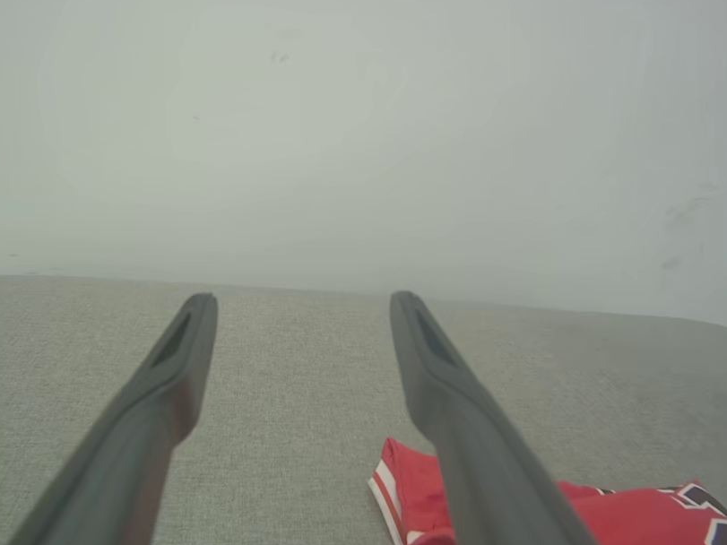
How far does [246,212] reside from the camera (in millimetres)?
659

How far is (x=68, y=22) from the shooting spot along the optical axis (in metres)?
0.513

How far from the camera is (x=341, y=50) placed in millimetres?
593

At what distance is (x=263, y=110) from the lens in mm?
603

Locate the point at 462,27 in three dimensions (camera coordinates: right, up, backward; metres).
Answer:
(0.135, 0.335, -0.613)

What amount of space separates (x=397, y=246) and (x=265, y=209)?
0.725 feet

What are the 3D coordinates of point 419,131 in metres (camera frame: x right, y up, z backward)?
(0.083, 0.208, -0.659)

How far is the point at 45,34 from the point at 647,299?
3.522 ft

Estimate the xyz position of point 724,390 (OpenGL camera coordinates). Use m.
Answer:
(0.356, -0.116, -0.454)

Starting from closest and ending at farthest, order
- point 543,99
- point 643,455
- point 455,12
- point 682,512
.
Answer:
point 682,512, point 643,455, point 455,12, point 543,99

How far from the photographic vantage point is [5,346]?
32.2 centimetres

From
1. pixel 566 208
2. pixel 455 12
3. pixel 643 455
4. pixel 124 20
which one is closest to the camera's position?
pixel 643 455

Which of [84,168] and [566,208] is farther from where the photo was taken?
[566,208]

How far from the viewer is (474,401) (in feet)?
0.249

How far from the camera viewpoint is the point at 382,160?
666mm

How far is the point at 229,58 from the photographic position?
56.9 centimetres

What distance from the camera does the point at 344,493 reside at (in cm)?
26.0

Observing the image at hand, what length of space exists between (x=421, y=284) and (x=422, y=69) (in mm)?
335

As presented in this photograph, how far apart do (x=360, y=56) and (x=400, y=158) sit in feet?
0.502

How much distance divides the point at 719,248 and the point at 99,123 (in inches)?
42.46

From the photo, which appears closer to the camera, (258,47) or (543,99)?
(258,47)

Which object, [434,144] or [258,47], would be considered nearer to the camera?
[258,47]

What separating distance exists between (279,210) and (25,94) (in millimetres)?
372
